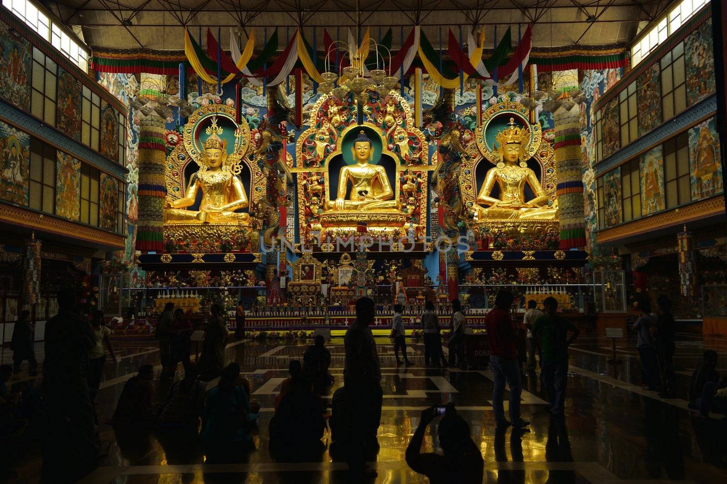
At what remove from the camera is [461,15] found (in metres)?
22.3

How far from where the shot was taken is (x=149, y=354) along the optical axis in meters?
13.3

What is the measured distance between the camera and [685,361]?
11078 mm

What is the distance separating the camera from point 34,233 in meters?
17.1

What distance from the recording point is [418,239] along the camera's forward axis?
79.3ft

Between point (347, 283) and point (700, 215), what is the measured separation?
11.9 metres

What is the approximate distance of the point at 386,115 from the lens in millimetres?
26406

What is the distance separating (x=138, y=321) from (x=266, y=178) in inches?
349

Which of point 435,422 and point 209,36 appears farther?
point 209,36

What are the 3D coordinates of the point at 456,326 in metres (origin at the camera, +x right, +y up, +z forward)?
(1.72, -1.56, 10.24)

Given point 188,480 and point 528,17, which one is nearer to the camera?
point 188,480

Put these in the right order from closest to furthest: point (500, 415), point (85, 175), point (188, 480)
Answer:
point (188, 480)
point (500, 415)
point (85, 175)

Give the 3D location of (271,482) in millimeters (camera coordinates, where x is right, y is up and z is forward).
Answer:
(-702, -1847, 4258)

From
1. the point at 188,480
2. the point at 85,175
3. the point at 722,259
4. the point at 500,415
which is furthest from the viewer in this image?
the point at 85,175

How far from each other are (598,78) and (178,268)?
19706mm

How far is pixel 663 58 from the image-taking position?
18156 millimetres

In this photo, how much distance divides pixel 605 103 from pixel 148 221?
1892cm

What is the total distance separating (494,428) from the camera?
19.1 feet

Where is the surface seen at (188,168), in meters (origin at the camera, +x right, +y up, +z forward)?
(-8.24, 3.48, 26.12)

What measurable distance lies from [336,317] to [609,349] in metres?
8.38

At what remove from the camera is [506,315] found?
580cm

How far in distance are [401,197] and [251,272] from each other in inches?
305
